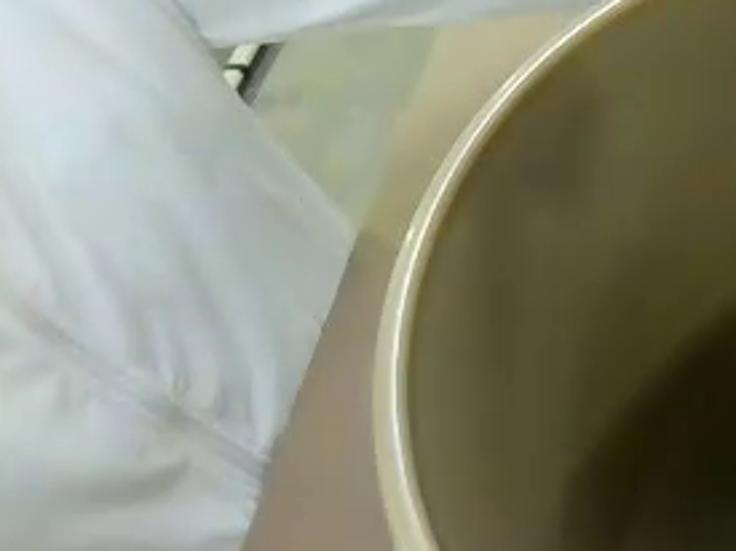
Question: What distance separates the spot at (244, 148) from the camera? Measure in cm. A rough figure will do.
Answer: 51 centimetres.

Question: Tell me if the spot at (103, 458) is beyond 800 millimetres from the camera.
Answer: No.

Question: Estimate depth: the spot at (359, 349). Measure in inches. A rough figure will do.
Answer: 22 inches.

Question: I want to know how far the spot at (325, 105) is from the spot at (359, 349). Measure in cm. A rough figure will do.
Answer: 165 centimetres.

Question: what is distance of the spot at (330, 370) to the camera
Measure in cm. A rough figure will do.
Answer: 55 centimetres.

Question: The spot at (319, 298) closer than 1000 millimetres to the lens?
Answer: Yes.

